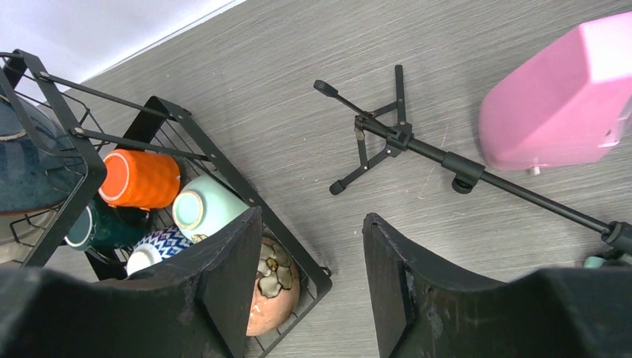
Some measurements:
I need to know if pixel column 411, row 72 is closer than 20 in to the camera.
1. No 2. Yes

2

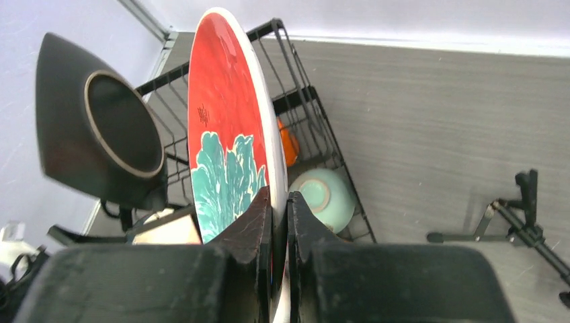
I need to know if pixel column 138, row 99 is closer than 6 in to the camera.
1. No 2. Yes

1

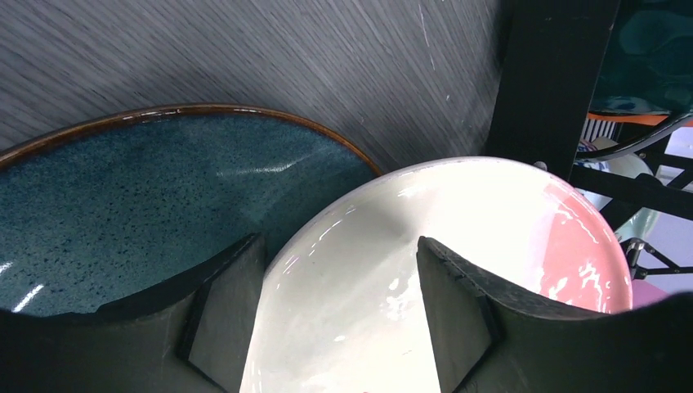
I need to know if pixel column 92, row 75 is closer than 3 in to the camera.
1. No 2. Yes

1

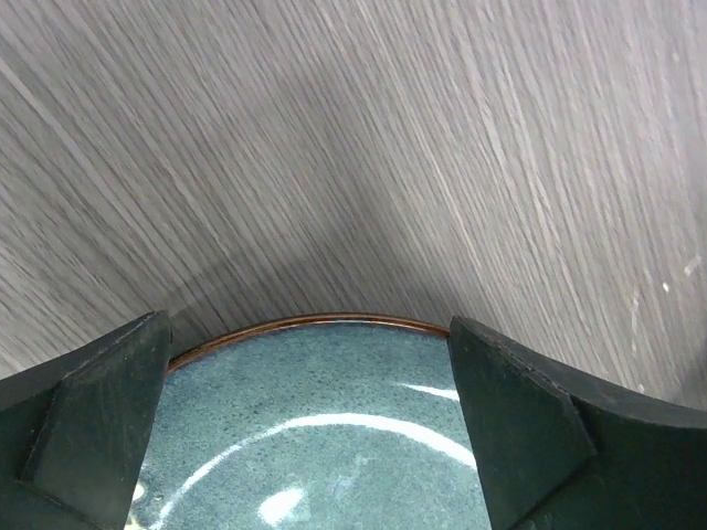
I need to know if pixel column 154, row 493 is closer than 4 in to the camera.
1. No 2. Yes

1

